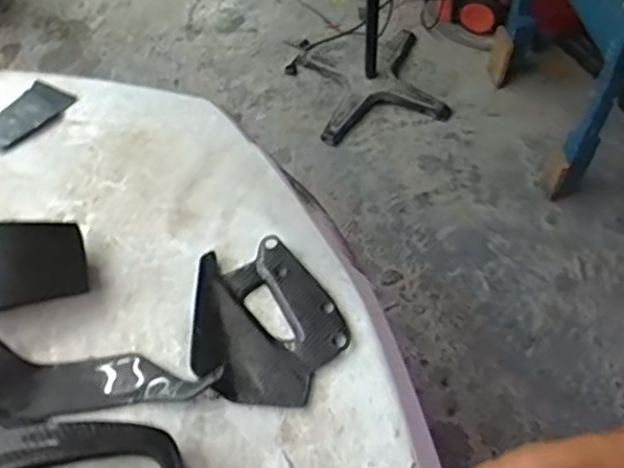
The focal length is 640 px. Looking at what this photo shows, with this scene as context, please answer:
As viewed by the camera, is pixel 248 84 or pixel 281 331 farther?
pixel 248 84

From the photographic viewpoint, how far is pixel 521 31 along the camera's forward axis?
2.118m

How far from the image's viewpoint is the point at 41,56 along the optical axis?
8.388 ft

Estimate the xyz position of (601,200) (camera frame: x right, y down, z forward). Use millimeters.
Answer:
(844, -99, 1899)

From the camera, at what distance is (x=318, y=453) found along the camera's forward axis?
23.08 inches

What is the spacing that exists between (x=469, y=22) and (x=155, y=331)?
2.019 metres

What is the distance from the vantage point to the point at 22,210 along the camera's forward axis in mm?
772

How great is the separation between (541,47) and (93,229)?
183.4 cm

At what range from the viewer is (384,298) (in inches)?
70.26

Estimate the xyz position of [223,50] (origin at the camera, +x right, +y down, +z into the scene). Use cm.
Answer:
(-34.9, -72.0, 252.5)

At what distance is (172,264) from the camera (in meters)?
0.727

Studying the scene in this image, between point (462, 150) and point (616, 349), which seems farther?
point (462, 150)

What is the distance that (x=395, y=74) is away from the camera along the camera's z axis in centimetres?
222.5

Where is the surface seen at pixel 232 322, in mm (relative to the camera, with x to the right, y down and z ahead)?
(-82, 91, 662)

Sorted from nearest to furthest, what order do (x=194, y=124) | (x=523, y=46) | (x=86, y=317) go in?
(x=86, y=317), (x=194, y=124), (x=523, y=46)

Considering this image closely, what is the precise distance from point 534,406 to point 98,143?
3.753 ft

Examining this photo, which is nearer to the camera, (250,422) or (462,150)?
(250,422)

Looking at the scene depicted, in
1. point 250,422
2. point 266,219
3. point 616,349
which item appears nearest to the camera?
point 250,422

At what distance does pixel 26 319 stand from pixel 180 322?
157 mm

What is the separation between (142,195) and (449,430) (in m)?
1.030

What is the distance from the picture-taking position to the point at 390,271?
1.822 meters

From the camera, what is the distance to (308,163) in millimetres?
2065

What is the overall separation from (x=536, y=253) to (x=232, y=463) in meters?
1.424
